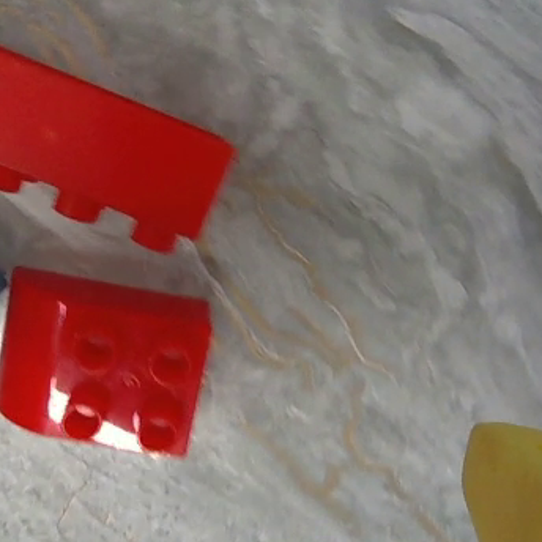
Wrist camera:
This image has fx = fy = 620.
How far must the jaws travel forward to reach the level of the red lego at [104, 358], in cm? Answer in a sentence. The approach depth from the fingertips to the red lego at [104, 358] is about 3.7 cm.
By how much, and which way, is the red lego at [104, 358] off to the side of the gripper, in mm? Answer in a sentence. The left-right offset of the red lego at [104, 358] with respect to the end effector is 25 mm to the left.
